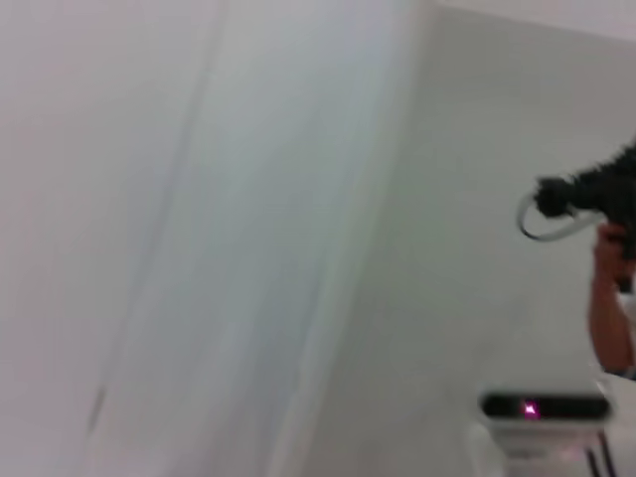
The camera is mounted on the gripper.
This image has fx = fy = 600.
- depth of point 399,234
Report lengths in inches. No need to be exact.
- 62 inches, roughly.
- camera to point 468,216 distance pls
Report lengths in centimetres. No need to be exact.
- Roughly 156 centimetres from the viewpoint.
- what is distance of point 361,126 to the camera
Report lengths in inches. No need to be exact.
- 50 inches, roughly.
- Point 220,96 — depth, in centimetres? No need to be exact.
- Approximately 70 centimetres.
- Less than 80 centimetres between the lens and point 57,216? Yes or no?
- Yes
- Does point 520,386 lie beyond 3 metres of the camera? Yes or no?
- No
